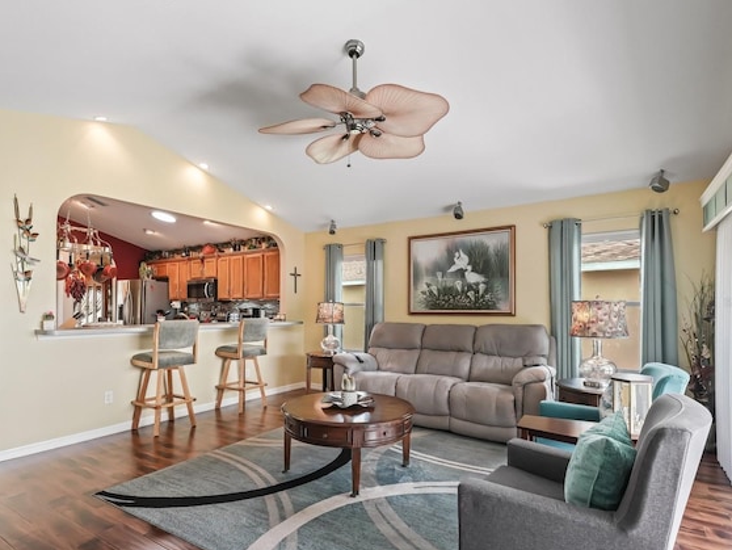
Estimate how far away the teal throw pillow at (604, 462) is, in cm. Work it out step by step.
Endpoints: (616, 413), (587, 507)
Real size ≈ 35.9 cm
Apparent size = √((616 - 587)² + (507 - 413)²) = 98 px
Focal length ≈ 420 px
Distance = focal length × real size / apparent size = 420 × 35.9 / 98 = 153.9 cm
